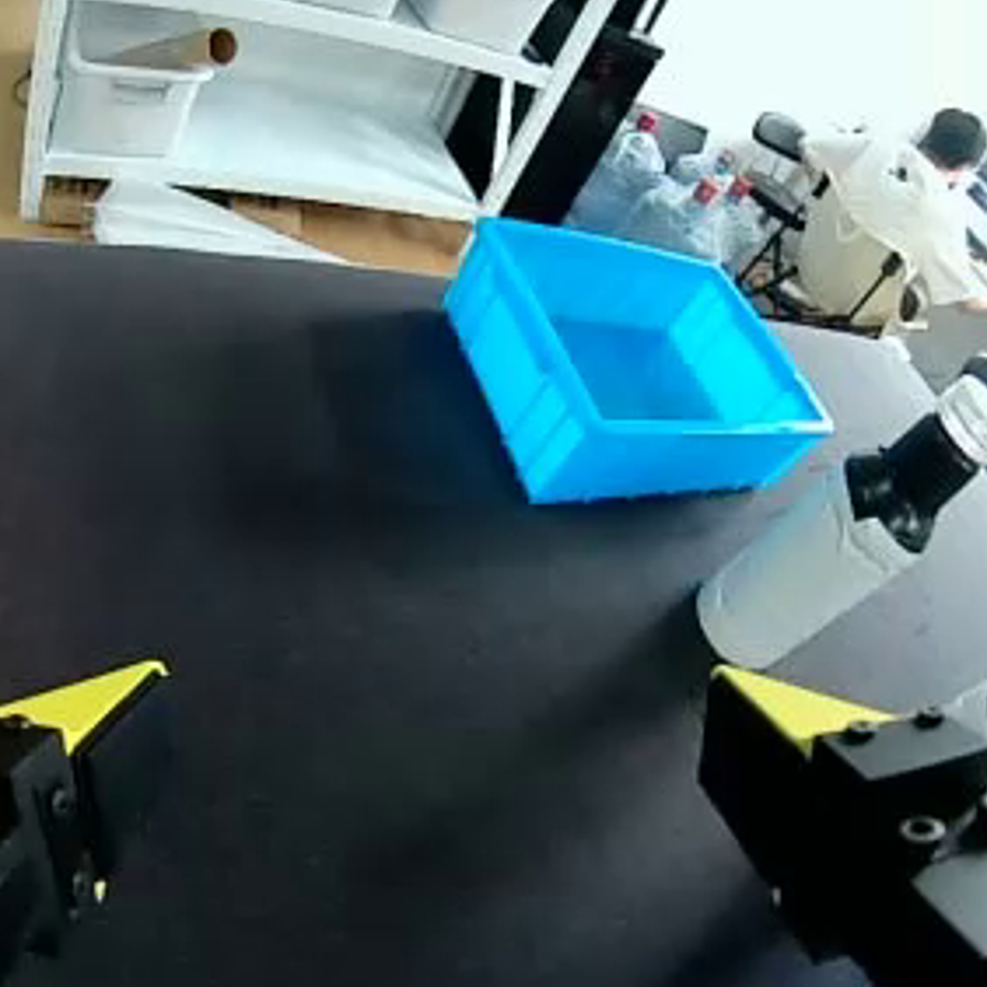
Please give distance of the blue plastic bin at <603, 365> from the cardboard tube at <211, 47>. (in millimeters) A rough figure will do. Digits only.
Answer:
1187
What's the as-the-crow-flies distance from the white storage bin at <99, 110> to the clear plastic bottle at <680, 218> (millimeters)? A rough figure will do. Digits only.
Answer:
1409
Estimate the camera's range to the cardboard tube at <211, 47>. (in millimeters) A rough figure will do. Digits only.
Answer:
1300
